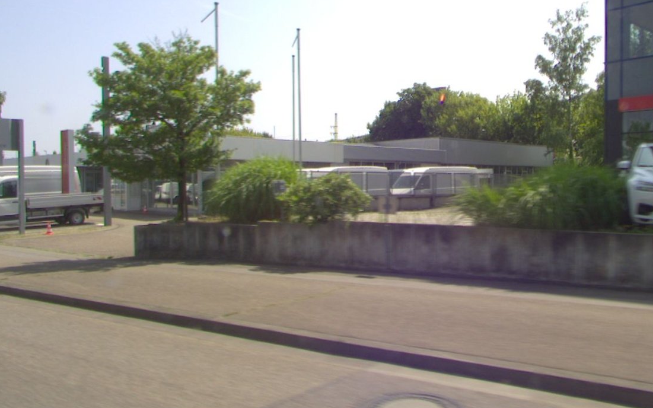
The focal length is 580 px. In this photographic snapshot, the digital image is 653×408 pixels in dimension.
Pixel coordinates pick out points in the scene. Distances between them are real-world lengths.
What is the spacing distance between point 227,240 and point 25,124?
51.3 ft

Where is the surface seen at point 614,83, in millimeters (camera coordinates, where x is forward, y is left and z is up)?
(20127, -10559, 4261)

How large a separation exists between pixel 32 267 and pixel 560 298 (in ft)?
36.4

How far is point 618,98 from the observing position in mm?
20037

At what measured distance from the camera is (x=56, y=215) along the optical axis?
94.0 ft

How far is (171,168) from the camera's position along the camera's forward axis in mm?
14833

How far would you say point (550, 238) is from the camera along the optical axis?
28.2 feet

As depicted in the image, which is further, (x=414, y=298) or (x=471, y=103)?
(x=471, y=103)

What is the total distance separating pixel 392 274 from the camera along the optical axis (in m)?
10.3

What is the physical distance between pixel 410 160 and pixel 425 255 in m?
39.7

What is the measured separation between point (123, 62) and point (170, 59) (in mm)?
1486

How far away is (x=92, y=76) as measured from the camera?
15.1m

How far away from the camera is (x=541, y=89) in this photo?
58229 millimetres

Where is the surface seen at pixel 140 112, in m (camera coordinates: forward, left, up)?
(14.25, 4.25, 2.06)

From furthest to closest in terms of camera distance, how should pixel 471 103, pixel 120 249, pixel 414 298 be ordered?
pixel 471 103, pixel 120 249, pixel 414 298

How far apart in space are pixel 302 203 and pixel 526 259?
5.12m

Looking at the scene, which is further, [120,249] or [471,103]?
[471,103]

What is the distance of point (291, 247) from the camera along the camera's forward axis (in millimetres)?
12187

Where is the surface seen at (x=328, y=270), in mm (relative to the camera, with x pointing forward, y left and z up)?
(11124, -67, -1206)

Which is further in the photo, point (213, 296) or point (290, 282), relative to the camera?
point (290, 282)

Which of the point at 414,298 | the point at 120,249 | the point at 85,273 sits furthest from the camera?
the point at 120,249

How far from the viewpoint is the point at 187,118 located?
14599mm

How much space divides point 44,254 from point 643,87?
19799 millimetres
